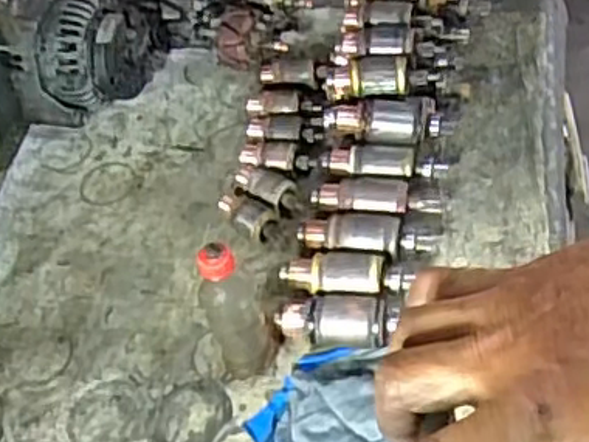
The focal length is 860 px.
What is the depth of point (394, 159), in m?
1.024
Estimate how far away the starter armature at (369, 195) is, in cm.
101.2
